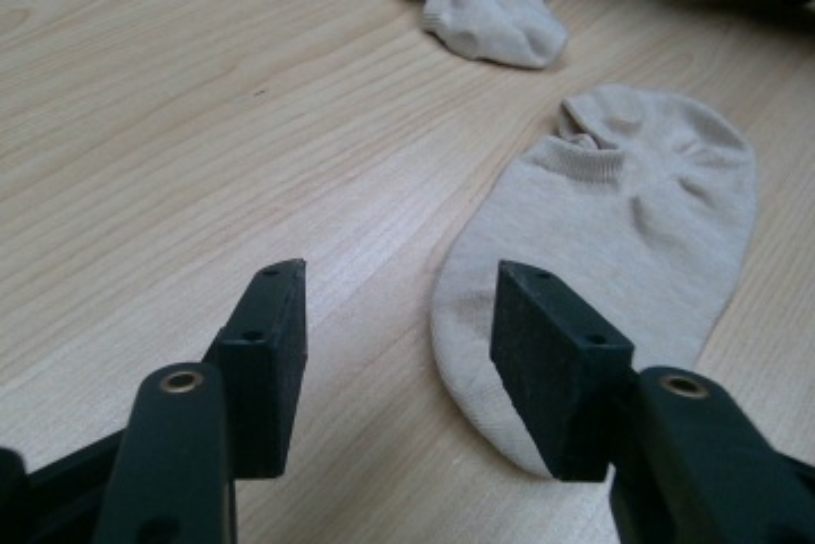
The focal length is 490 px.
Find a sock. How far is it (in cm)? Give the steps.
Location: (619, 209)
Edge pixels: (496, 184), (696, 358)
Apparent span = √((696 - 496)² + (358 - 184)²) = 265 px
True span ≈ 8.8 cm
Distance = focal length × true span / apparent span = 490 × 8.8 / 265 = 16.3 cm
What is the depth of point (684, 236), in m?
0.174
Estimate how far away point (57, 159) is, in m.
0.181
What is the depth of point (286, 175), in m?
0.186
